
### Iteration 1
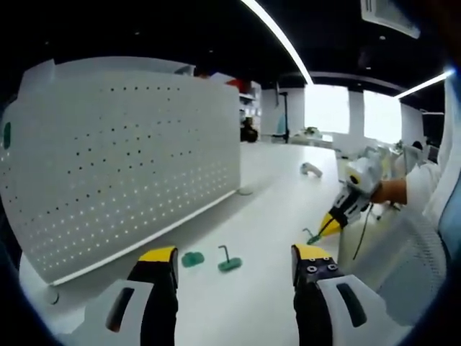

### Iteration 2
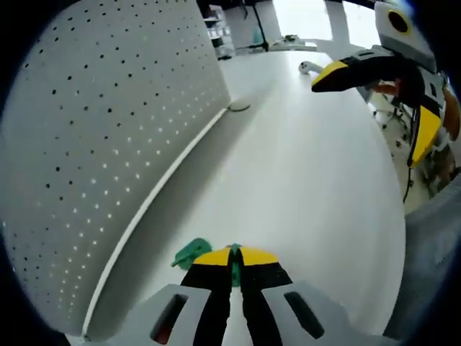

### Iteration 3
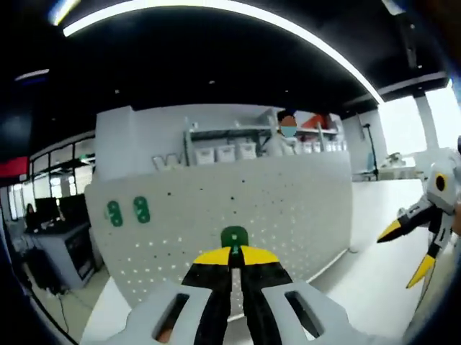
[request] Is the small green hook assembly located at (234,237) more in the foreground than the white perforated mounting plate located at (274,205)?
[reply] Yes
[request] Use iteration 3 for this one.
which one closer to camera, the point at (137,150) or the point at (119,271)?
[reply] The point at (119,271)
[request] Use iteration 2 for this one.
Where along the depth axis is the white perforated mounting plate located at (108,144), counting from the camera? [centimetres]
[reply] Approx. 14.6 cm
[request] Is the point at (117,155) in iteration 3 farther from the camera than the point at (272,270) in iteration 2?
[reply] Yes
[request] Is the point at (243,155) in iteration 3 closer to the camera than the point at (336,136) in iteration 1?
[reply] Yes
